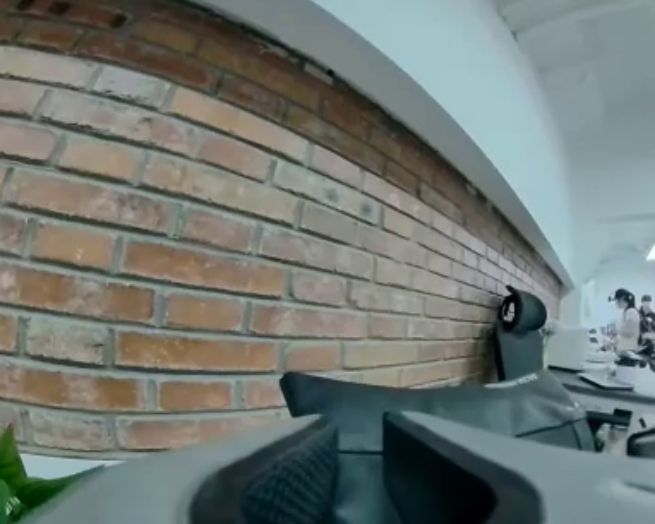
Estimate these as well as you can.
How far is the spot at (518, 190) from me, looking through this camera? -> roughly 70.5 centimetres
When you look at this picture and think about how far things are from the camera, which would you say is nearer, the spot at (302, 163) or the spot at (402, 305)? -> the spot at (302, 163)
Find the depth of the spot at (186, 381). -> roughly 31.7 centimetres
